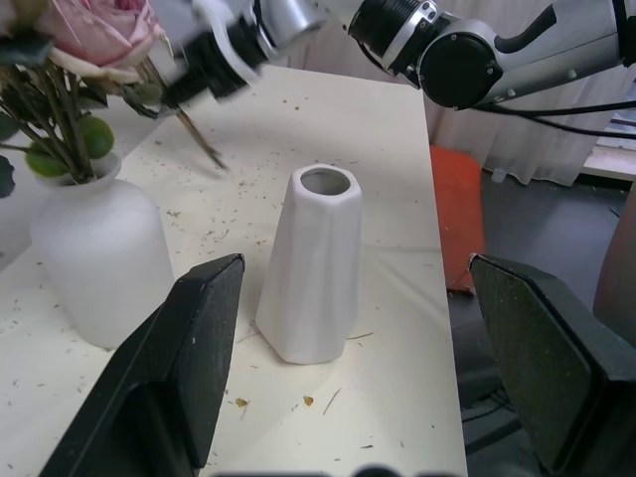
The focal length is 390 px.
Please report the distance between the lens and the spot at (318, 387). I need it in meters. ~0.274 meters.
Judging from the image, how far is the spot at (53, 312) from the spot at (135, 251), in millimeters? ~115 millimeters.
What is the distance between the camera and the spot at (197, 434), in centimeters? ~6.8 centimeters.
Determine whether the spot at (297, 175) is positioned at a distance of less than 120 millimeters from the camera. No.
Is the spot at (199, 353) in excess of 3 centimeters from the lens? Yes.
